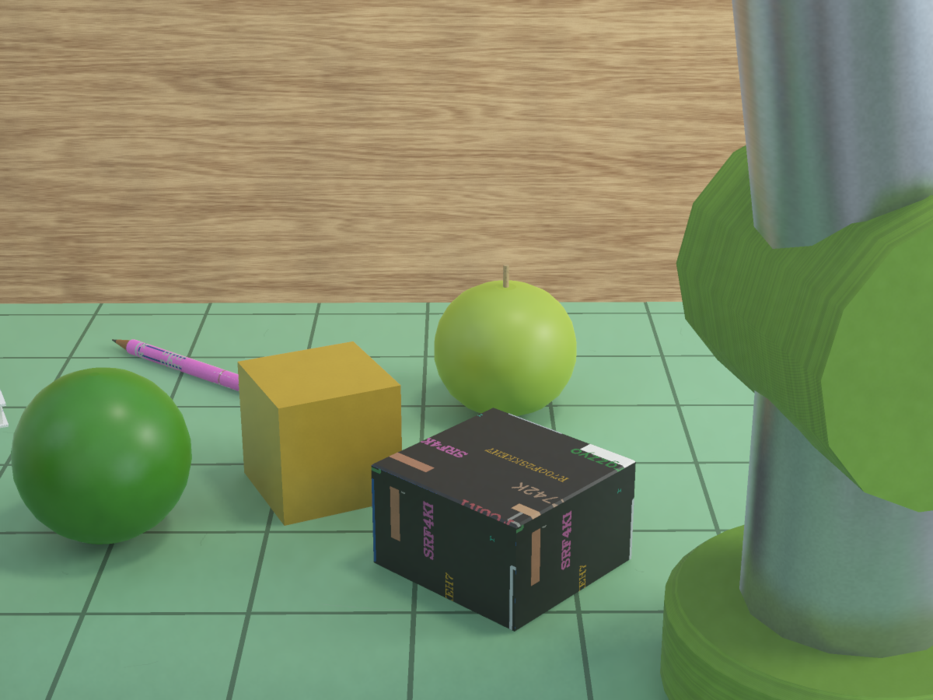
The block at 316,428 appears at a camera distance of 59.7cm.
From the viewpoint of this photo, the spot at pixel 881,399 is 40.7cm away.
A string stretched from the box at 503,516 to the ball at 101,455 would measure 14.7cm.
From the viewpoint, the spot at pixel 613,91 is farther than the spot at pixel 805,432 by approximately 65.9cm.
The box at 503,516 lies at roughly 52.6cm from the camera.
